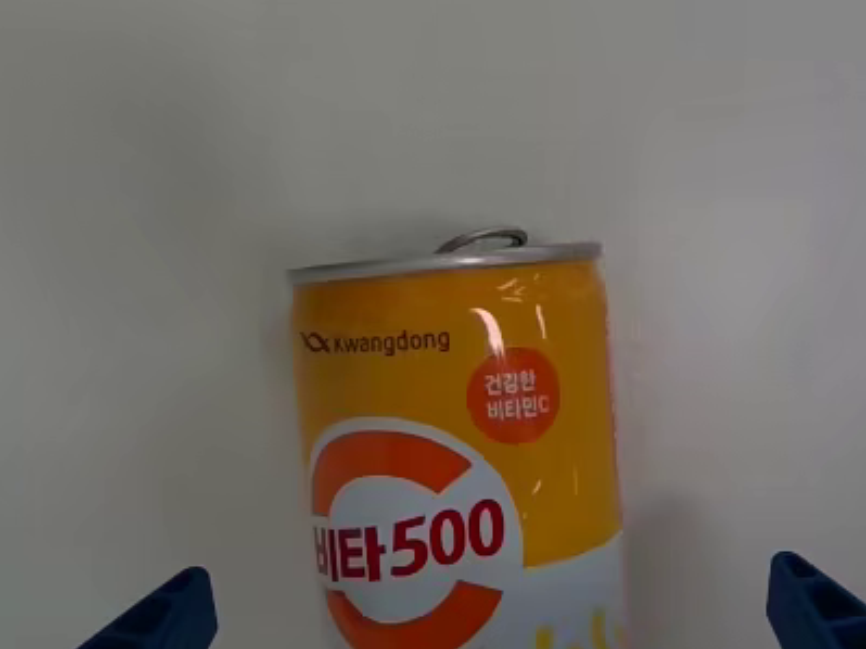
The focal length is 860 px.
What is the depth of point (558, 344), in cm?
12.5
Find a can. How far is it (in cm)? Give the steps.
Position in the image: (459, 456)
Edge pixels: (332, 647), (622, 626)
Size in pixels = √((622 − 332)² + (647 − 626)²) = 291 px
True size ≈ 4.5 cm
Depth = focal length × true size / size in pixels = 860 × 4.5 / 291 = 13.3 cm
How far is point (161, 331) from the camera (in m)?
0.173
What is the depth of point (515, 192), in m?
0.166
